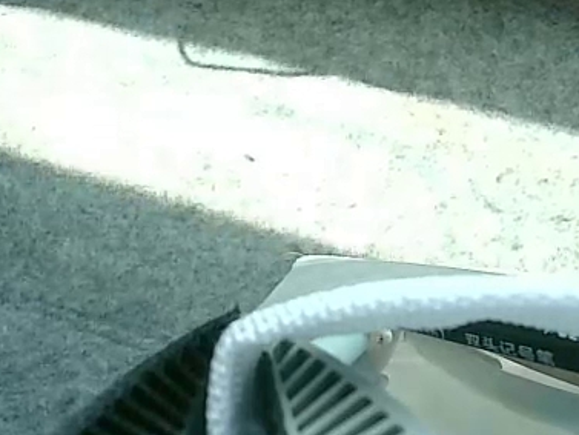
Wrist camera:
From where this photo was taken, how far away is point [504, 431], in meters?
About 0.261 m from the camera.
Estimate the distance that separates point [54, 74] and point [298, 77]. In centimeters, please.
approx 11.3 cm
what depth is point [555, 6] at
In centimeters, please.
About 34.1 cm from the camera.
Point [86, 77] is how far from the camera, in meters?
About 0.320 m from the camera.
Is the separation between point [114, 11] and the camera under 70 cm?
yep
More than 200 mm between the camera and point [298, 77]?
yep
